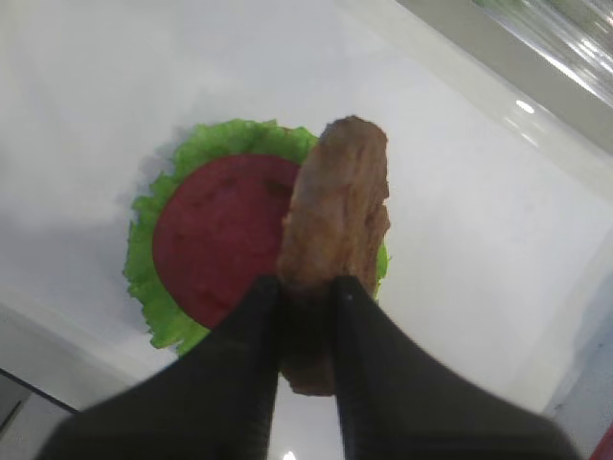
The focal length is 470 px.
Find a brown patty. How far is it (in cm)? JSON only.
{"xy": [335, 231], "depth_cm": 11.5}
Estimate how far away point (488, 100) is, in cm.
24.5
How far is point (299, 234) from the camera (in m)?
0.11
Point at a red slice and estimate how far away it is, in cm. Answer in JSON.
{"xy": [221, 241], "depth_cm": 21.1}
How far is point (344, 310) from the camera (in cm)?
9.8
